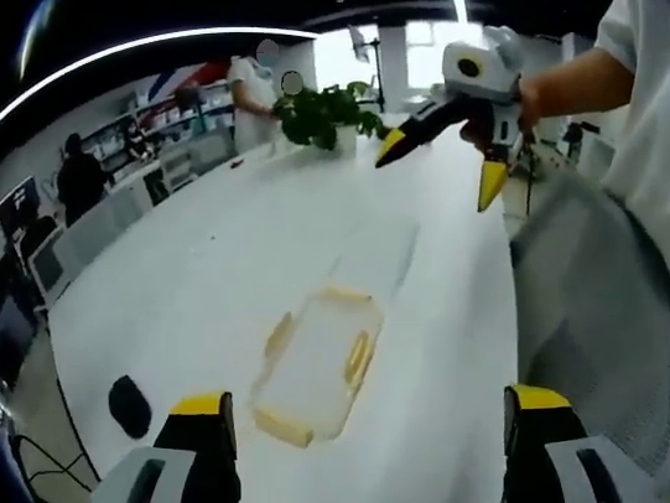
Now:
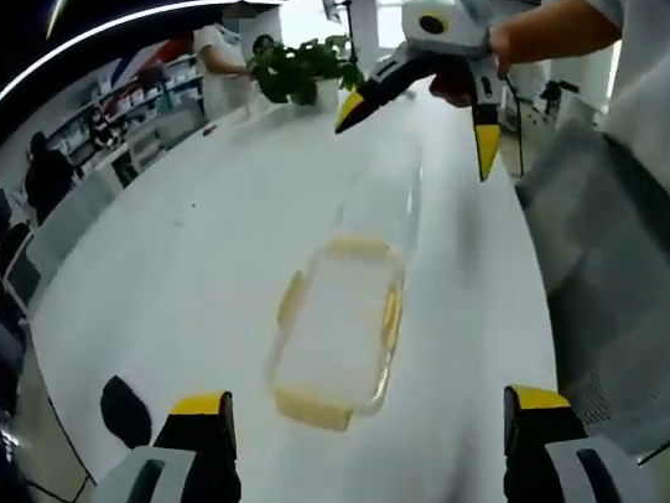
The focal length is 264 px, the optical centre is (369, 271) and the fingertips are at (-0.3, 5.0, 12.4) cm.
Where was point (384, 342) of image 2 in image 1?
[348, 381]
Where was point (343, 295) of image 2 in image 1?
[325, 336]
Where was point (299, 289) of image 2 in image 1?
[288, 327]
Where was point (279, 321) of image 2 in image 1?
[266, 353]
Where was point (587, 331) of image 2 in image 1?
[568, 384]
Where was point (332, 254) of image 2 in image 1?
[321, 300]
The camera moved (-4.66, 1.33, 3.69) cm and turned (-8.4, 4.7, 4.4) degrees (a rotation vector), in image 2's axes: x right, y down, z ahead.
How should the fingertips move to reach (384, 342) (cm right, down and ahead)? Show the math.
Match in image 1: (348, 381)
Lens distortion: small
With the camera's turn undone = (348, 381) rotated by (8.4, -4.7, -4.4) degrees = (334, 341)
Shift in x = 334 - 384 = -50 px
Pixels from centre = 334 - 369 = -35 px
Depth = (focal length * move right - pixels from centre * move ahead) / shift = (264 * (-4.66) - (-35) * 3.69) / (-50) = (-1230.24 - (-129.15)) / (-50) = -1101.09 / (-50) = 22.0 cm
Right of the camera ~ 1.3 cm
Down from the camera ~ 6.1 cm
From the fingertips = (right, down, depth) - fingertips = (1.3, 6.1, 22.0) - (-0.3, 5.0, 12.4) = (1.6, 1.1, 9.6) cm
Between the fingers? no
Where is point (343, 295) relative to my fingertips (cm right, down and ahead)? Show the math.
Match in image 1: (325, 336)
Lens distortion: small
With the camera's turn undone = (325, 336) rotated by (8.4, -4.7, -4.4) degrees = (307, 301)
Shift in x = 307 - 343 = -36 px
Pixels from centre = 307 - 369 = -62 px
Depth = (focal length * move right - pixels from centre * move ahead) / shift = (264 * (-4.66) - (-62) * 3.69) / (-36) = (-1230.24 - (-228.78)) / (-36) = -1001.46 / (-36) = 27.8 cm
Right of the camera = (x - centre x) * depth / focal length = (343 - 369) * 27.8 / 264 = -2.7 cm
Down from the camera = (y - centre y) * depth / focal length = (295 - 271) * 27.8 / 264 = 2.5 cm
From the fingertips = (right, down, depth) - fingertips = (-2.7, 2.5, 27.8) - (-0.3, 5.0, 12.4) = (-2.4, -2.5, 15.4) cm
Between the fingers? no
